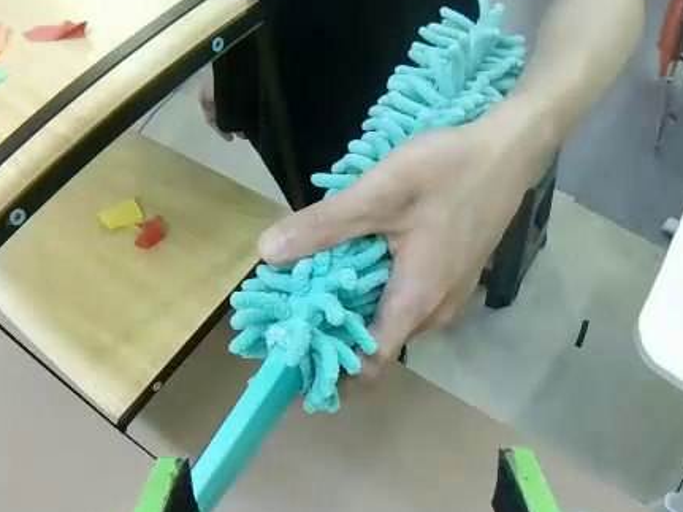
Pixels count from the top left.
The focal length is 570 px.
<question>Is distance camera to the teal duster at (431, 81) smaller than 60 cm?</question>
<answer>yes</answer>
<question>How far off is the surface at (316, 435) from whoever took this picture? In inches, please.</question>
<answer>Maybe 19.3 in.</answer>
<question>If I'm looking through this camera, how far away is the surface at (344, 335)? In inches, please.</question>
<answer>Depth: 9.8 in.</answer>
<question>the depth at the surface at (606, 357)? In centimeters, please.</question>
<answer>I'd estimate 139.2 cm.</answer>
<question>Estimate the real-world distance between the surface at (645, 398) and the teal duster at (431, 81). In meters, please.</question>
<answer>approx 1.340 m</answer>
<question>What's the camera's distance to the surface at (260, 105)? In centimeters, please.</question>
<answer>The depth is 65.1 cm.</answer>
